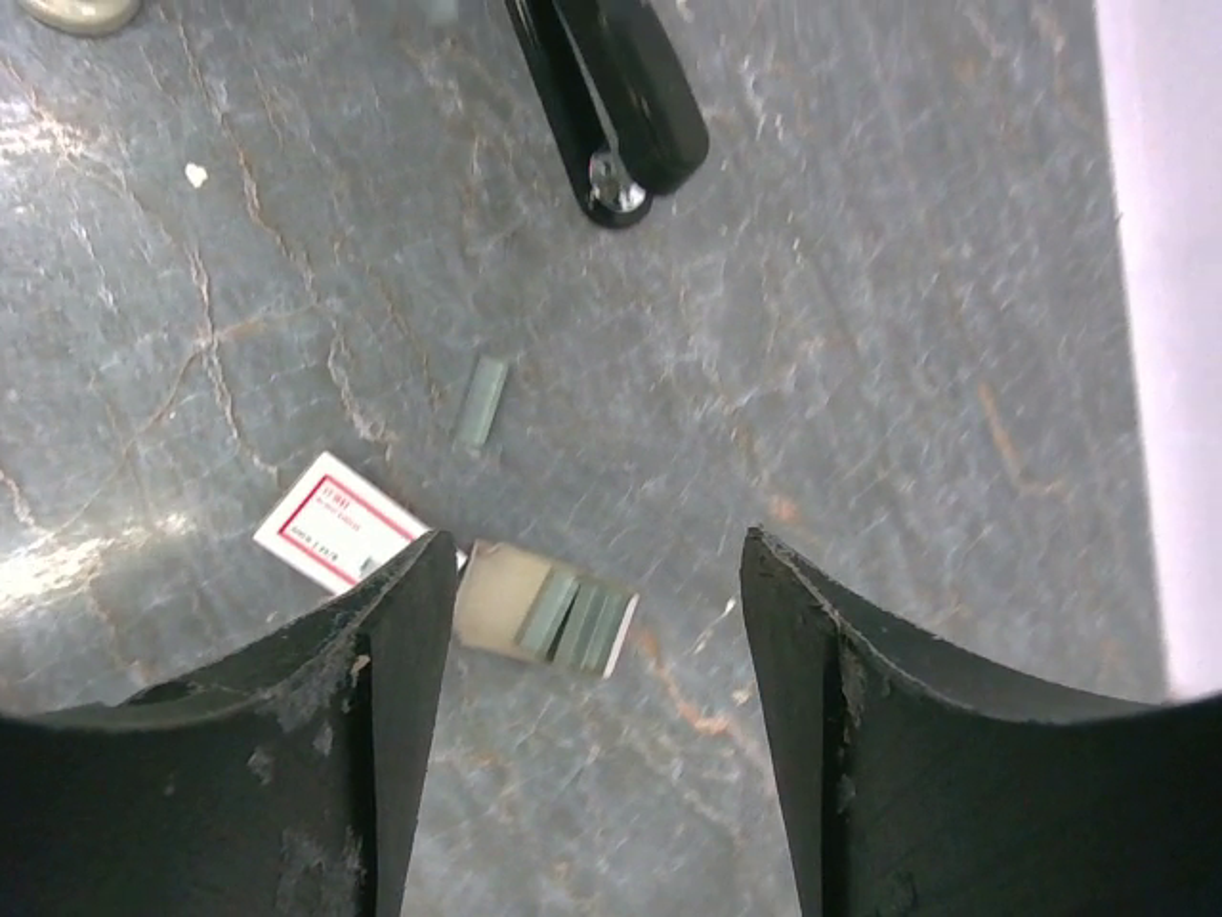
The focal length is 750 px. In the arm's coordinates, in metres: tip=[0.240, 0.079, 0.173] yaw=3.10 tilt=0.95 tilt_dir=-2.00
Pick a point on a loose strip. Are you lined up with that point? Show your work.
Loose strip: at (482, 402)
Where the gripper would land, going straight down: (403, 496)
Error right in the picture ≈ 0.032 m
Error up in the picture ≈ 0.037 m
Picture right, in the arm's axes = (cos(yaw), sin(yaw)) = (cos(3.10), sin(3.10)) = (-0.999, 0.042)
Picture up, in the arm's axes = (-sin(yaw), cos(yaw)) = (-0.042, -0.999)
Move = error right × picture right + error up × picture up = 0.032 × (-0.999, 0.042) + 0.037 × (-0.042, -0.999) = (-0.034, -0.036) m
New position = tip + move = (0.240, 0.079) + (-0.034, -0.036) = (0.206, 0.043) m
Length of the move = √((-0.034)² + (-0.036)²) = 0.050 m
Lined up (within 0.02 m)? 0.050 ≥ 0.02, so no
